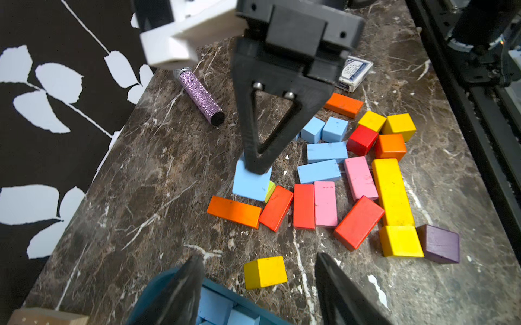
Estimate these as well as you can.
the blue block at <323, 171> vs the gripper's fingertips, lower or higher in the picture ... higher
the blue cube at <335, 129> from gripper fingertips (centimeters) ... 25.3
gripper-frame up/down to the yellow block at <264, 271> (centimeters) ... down 13.7
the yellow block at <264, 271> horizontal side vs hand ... right
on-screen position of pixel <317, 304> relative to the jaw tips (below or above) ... below
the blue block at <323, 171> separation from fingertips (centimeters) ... 21.6
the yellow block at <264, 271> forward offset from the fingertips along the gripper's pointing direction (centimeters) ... 8.3
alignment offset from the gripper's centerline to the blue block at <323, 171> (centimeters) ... right 10.4, down 5.7
